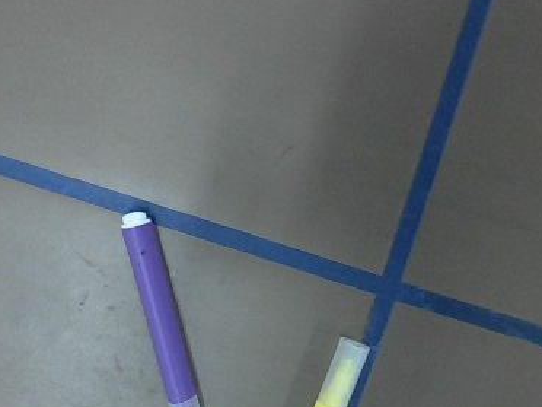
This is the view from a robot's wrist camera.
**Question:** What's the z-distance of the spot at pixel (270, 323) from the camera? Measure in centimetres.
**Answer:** 34.8 cm

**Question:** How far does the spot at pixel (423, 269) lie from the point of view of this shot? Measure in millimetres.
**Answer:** 350 mm

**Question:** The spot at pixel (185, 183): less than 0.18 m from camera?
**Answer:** nope

